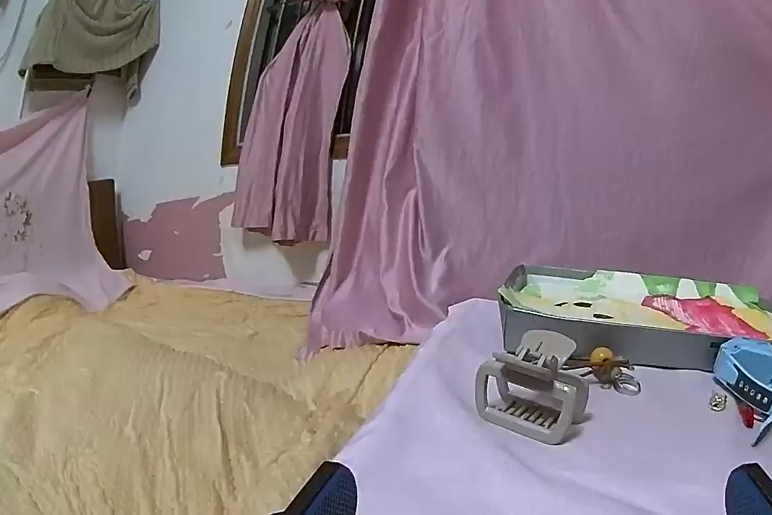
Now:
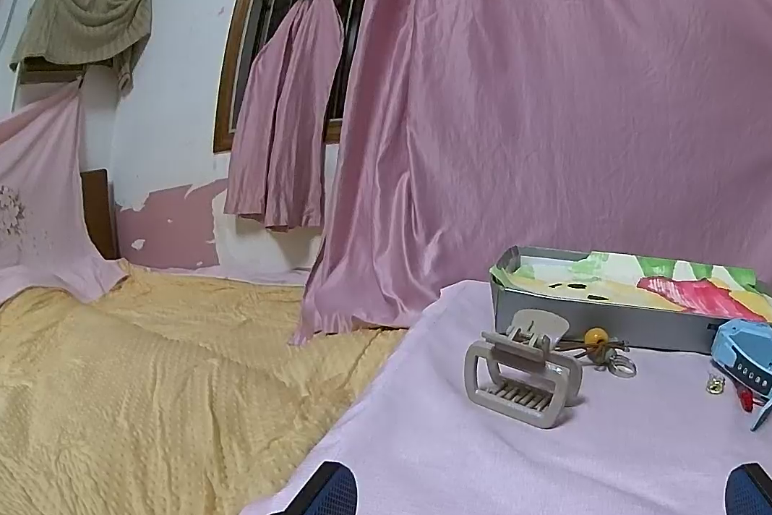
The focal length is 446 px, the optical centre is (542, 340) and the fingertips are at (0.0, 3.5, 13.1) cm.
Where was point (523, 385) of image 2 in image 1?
[532, 403]
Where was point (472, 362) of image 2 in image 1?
[482, 381]
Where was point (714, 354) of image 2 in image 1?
[716, 372]
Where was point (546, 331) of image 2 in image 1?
[554, 351]
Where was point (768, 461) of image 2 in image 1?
[768, 467]
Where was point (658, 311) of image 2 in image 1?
[662, 330]
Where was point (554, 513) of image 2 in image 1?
out of view
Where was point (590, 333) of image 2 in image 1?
[596, 352]
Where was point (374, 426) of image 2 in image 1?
[387, 442]
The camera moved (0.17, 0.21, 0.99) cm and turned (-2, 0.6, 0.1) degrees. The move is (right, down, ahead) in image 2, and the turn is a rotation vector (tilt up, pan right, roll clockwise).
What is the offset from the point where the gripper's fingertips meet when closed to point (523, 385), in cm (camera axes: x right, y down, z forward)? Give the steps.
Match in image 1: (532, 403)
Lens distortion: small
With the camera's turn undone = (532, 403) rotated by (2, -0.6, -0.1) degrees = (527, 387)
Parallax in x = 527 - 523 = 4 px, too small to triangulate
Estimated depth ≈ 26.3 cm
Right of the camera = (x - centre x) * depth / focal length = (523 - 542) * 26.3 / 446 = -1.1 cm
Down from the camera = (y - centre y) * depth / focal length = (385 - 340) * 26.3 / 446 = 2.7 cm
Offset = (right, down, depth) - fingertips = (-1.1, 2.7, 26.3) - (0.0, 3.5, 13.1) = (-1.1, -0.8, 13.2) cm
Is that point where the fingertips would close? no
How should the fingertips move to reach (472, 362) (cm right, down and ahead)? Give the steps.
Match in image 1: (482, 381)
Lens distortion: small
With the camera's turn undone = (482, 381) rotated by (2, -0.6, -0.1) degrees = (477, 366)
Parallax in x = 477 - 472 = 5 px, too small to triangulate
Estimated depth ≈ 24.8 cm
Right of the camera = (x - centre x) * depth / focal length = (472 - 542) * 24.8 / 446 = -3.9 cm
Down from the camera = (y - centre y) * depth / focal length = (362 - 340) * 24.8 / 446 = 1.2 cm
Offset = (right, down, depth) - fingertips = (-3.9, 1.2, 24.8) - (0.0, 3.5, 13.1) = (-3.9, -2.3, 11.7) cm
Is that point where the fingertips would close? no
